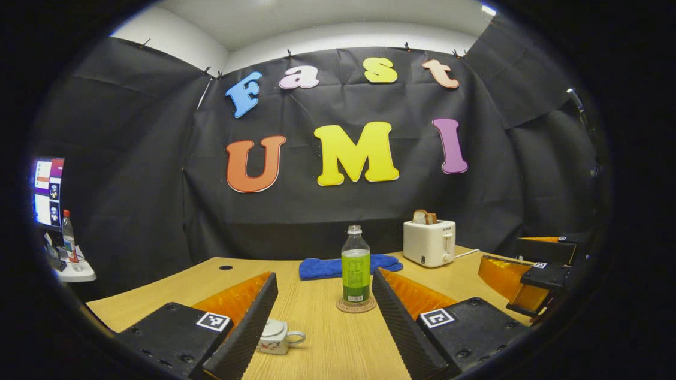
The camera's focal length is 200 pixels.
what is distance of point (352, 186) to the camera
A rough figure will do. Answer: approximately 792 mm
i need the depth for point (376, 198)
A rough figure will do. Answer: approximately 770 mm
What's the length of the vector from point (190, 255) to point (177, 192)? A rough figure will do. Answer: approximately 396 mm
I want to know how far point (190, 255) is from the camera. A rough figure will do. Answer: approximately 730 mm
